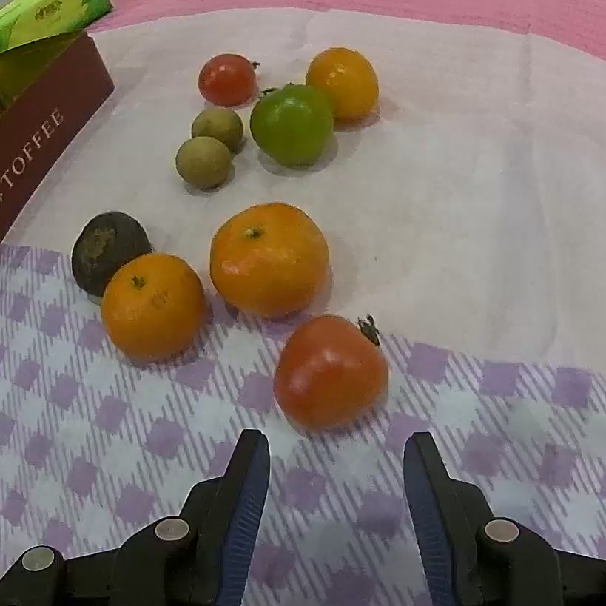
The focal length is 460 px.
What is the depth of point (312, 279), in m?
0.149
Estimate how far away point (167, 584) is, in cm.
6.5
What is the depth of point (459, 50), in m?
0.240
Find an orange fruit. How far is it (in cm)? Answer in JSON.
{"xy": [267, 260], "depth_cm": 14.2}
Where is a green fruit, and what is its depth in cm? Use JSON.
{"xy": [202, 159], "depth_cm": 18.4}
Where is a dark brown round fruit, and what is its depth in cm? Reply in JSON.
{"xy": [111, 239], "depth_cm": 16.4}
